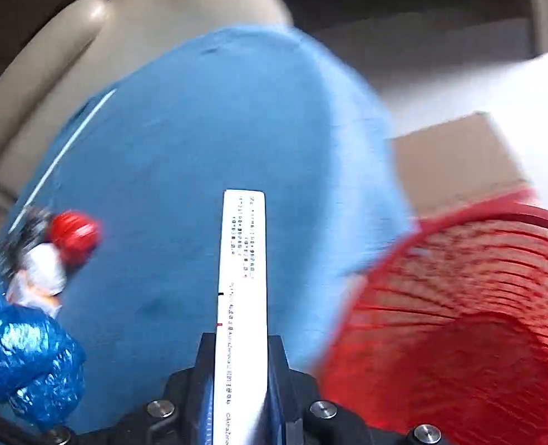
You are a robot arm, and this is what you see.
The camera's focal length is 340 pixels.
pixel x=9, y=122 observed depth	644 mm.
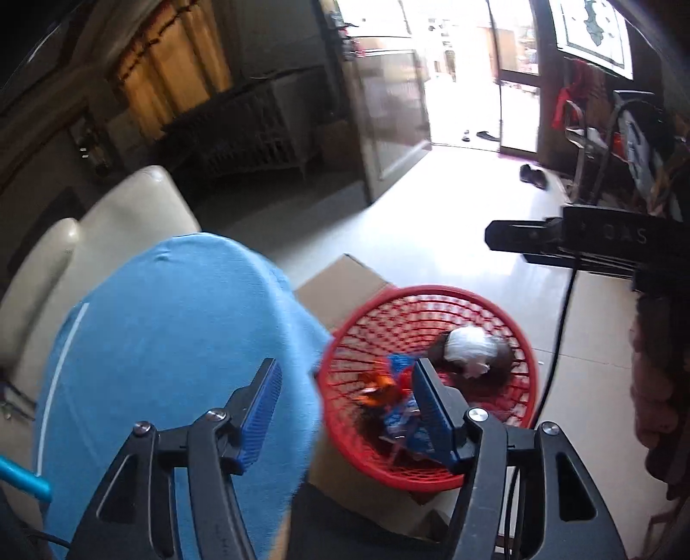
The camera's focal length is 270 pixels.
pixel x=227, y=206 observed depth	1966 mm.
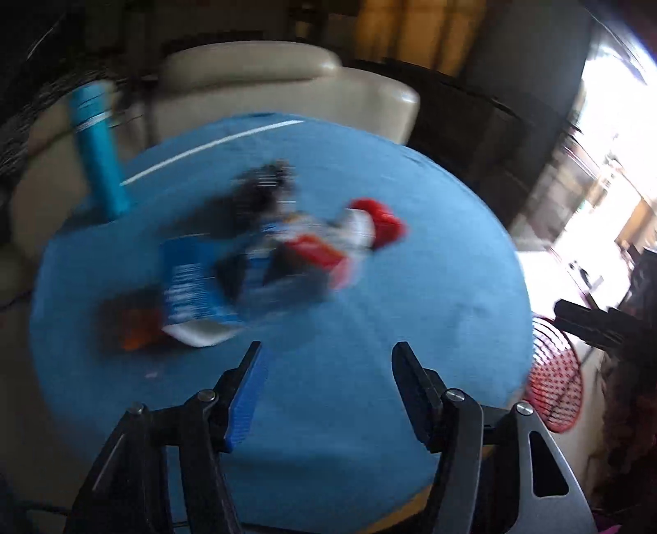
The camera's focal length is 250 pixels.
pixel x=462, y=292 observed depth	274 mm.
